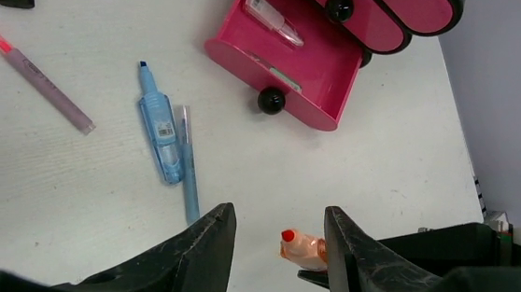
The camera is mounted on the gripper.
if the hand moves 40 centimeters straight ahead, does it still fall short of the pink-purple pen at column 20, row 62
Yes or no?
no
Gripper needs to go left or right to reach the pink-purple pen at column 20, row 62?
left
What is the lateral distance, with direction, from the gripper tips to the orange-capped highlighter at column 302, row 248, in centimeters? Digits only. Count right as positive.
1.1
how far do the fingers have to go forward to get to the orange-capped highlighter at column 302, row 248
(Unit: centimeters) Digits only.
0.8
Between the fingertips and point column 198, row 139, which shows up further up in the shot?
point column 198, row 139
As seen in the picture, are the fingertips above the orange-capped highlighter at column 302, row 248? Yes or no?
yes
